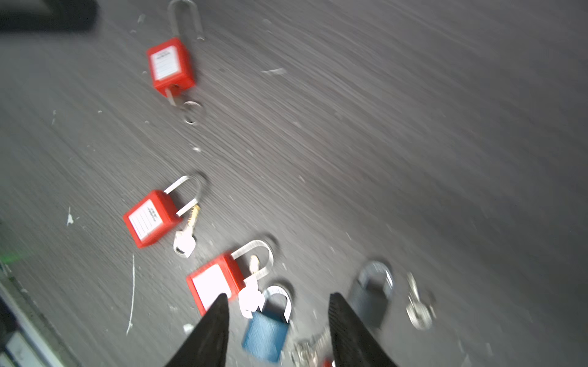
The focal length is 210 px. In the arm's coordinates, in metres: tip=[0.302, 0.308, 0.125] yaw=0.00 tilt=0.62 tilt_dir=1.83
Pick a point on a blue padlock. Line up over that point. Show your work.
Blue padlock: at (265, 334)
Spot straight below the gripper: (299, 255)
Offset right in the picture: about -0.031 m
Offset up in the picture: about -0.064 m
Picture right, in the arm's axes = (cos(yaw), sin(yaw)) = (cos(0.00), sin(0.00)) = (1.000, 0.000)
Picture up, in the arm's axes = (-sin(yaw), cos(yaw)) = (0.000, 1.000)
Move = offset right * picture right + offset up * picture up = -0.031 * (1.000, 0.000) + (-0.064) * (0.000, 1.000) = (-0.031, -0.064) m
Target = tip + move = (0.302, 0.308) + (-0.031, -0.064) = (0.271, 0.244) m
Length of the move = sqrt((-0.031)^2 + (-0.064)^2) = 0.071 m
Lined up to begin with (within 0.02 m)? 0.071 >= 0.02, so no
